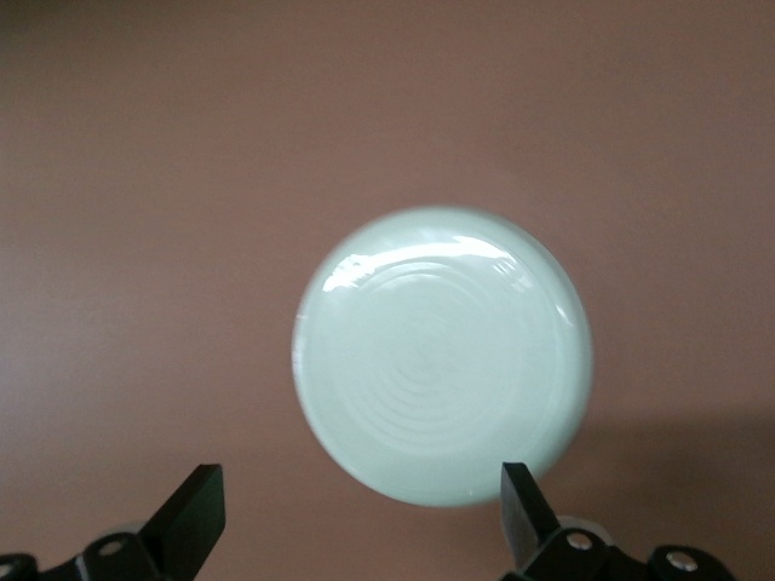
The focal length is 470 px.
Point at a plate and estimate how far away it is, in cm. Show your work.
Pixel: (442, 344)
Endpoints: (292, 356), (591, 356)
Apparent size = 591 − 292 = 299 px
Real size ≈ 17.9 cm
Distance = focal length × real size ÷ apparent size = 470 × 17.9 ÷ 299 = 28.1 cm
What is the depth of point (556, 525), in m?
0.114
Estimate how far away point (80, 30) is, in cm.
40.5
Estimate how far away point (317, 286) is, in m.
0.304
